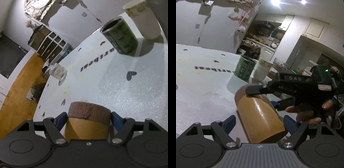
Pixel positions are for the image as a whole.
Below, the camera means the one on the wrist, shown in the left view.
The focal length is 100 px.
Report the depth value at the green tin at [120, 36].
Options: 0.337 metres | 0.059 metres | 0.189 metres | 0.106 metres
0.189 metres

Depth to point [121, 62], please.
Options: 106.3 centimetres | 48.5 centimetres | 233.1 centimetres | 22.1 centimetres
22.1 centimetres

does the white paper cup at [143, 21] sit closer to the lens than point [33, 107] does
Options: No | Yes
Yes

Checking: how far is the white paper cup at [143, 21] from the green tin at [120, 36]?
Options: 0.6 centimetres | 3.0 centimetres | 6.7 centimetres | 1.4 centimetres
6.7 centimetres

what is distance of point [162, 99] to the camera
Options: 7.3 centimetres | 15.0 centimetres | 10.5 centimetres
10.5 centimetres

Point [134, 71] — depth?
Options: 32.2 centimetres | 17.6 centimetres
17.6 centimetres

